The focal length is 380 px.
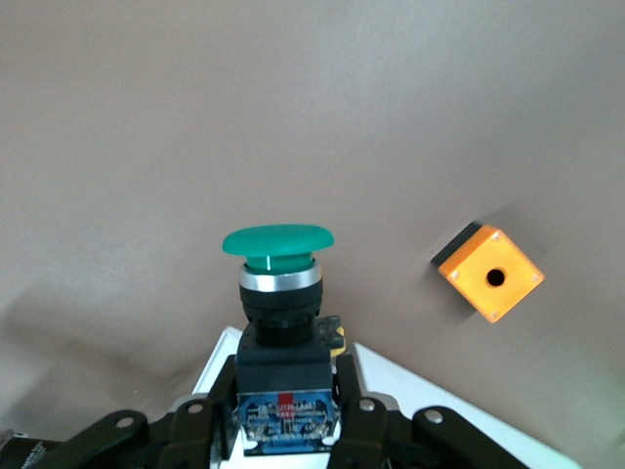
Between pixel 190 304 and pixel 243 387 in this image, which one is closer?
pixel 243 387

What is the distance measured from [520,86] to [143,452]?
1.570 ft

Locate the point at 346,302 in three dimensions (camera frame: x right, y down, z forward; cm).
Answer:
(3.9, 8.3, 47.3)

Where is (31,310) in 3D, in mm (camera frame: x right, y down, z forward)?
(-360, 94, 476)

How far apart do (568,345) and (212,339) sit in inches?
18.16

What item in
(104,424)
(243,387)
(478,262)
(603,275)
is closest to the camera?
(104,424)

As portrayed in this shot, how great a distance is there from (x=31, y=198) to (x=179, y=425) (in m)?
0.47

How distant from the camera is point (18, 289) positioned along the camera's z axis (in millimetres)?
471

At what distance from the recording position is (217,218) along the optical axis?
1.489ft

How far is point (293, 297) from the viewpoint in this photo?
0.13m

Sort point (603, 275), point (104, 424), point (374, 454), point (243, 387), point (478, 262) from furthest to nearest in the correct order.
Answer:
1. point (603, 275)
2. point (478, 262)
3. point (243, 387)
4. point (104, 424)
5. point (374, 454)

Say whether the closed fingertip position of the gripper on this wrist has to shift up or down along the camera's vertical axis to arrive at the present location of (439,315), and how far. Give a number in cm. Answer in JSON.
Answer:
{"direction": "down", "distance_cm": 4.0}

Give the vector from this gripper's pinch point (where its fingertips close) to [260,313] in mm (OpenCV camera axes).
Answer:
(-8, -33, -35)

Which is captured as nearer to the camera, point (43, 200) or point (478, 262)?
point (478, 262)

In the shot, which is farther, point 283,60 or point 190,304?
point 190,304

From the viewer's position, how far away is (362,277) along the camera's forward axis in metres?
0.47

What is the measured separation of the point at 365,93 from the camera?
423 mm

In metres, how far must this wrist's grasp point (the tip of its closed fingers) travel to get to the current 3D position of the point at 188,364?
0.38

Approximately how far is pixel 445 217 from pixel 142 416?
40.6 centimetres

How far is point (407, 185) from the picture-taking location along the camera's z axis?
444mm

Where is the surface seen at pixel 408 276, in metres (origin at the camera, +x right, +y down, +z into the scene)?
(0.116, 0.049, 0.466)

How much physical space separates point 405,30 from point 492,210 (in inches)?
8.96

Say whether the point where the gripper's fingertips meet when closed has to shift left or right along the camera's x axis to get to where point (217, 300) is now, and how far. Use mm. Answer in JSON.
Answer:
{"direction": "left", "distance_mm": 112}

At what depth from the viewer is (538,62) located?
0.41 m

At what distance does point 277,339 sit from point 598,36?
0.49 metres

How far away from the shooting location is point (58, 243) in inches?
18.06

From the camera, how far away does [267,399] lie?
12.7cm
